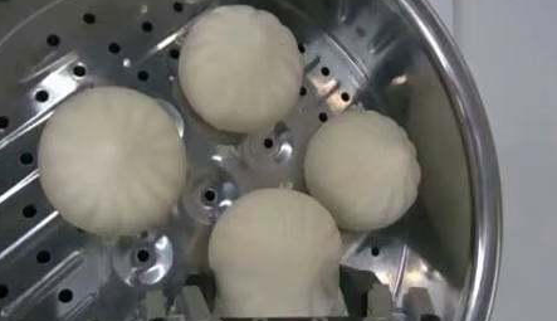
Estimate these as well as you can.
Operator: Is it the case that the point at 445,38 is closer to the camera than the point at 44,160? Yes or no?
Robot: No.
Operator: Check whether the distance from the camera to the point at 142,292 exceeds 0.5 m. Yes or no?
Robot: No.
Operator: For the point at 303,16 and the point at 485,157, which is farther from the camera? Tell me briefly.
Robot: Farther: the point at 303,16
